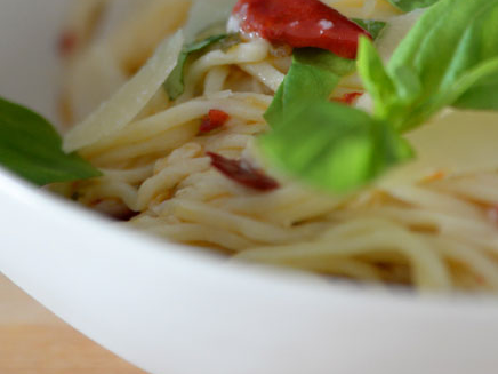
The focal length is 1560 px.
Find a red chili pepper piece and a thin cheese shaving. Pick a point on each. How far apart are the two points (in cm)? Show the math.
Red chili pepper piece: pixel (296, 18), depth ≈ 28.3 cm
Thin cheese shaving: pixel (127, 97), depth ≈ 28.9 cm
Difference across the image ≈ 3.4 cm
Depth difference = 28.9 - 28.3 = 0.6 cm
Distance = sqrt(difference across the image^2 + depth difference^2) = sqrt(3.4^2 + 0.6^2) = 3.5 cm
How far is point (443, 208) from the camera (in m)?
0.247
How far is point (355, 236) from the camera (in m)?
0.248
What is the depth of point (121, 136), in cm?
28.7
